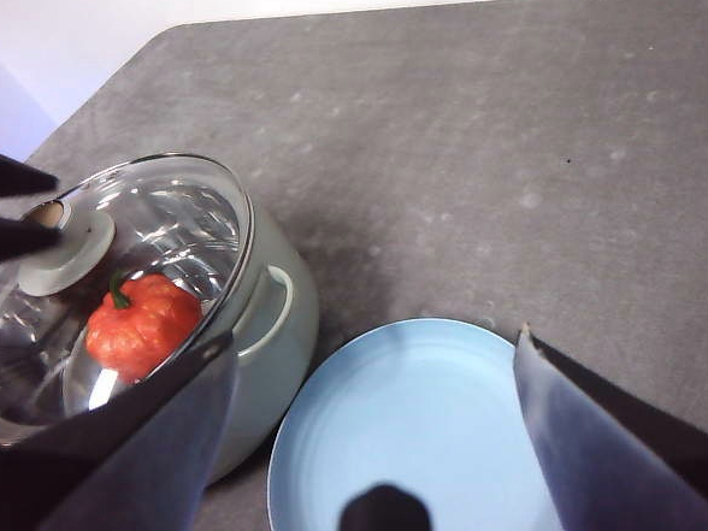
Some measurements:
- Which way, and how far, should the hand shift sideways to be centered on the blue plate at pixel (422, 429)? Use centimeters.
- Close to 3.2 centimeters right.
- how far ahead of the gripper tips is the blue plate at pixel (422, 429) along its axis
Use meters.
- Around 0.190 meters forward.
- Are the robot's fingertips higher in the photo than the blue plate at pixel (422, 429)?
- Yes.
